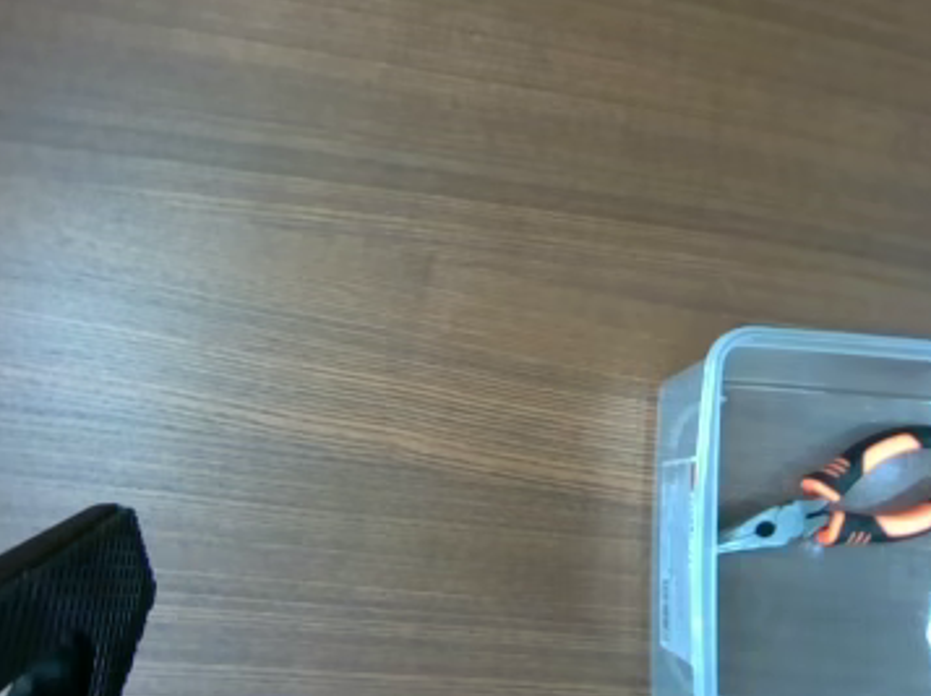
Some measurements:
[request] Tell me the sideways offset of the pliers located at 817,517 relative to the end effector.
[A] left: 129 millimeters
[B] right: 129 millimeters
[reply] B
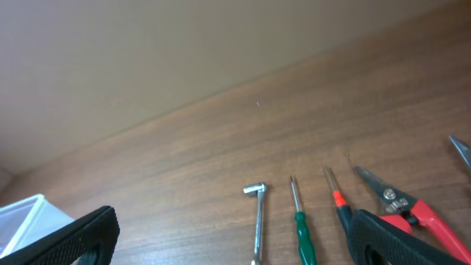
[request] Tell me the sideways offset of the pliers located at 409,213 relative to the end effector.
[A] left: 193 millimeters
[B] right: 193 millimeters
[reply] B
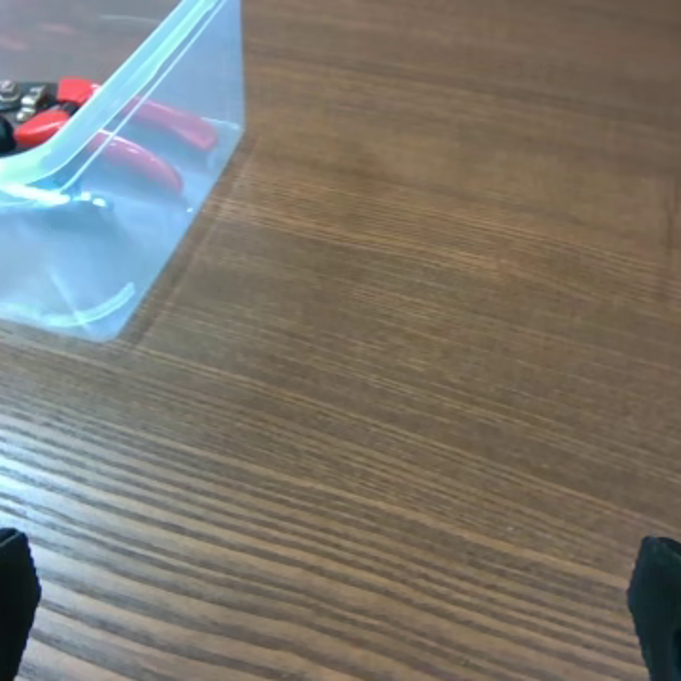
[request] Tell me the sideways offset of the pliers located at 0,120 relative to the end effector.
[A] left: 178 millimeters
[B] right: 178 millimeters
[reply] A
